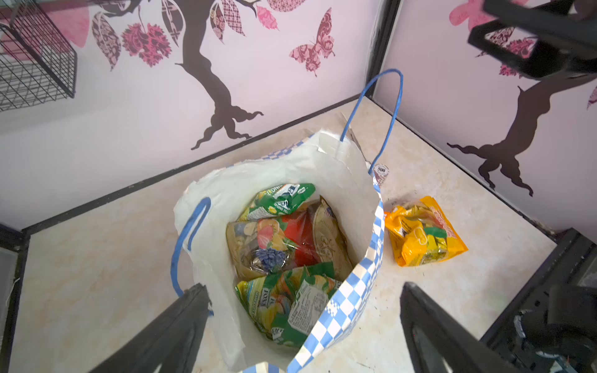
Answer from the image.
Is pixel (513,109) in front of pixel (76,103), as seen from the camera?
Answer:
no
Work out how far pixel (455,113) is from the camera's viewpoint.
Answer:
67.4 cm
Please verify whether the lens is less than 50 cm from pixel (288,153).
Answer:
yes
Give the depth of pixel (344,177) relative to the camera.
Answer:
36.0 cm
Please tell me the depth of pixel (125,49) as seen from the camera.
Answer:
43.1 cm
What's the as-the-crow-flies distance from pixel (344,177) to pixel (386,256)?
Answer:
25.8 cm
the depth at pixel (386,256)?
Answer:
49.8 cm
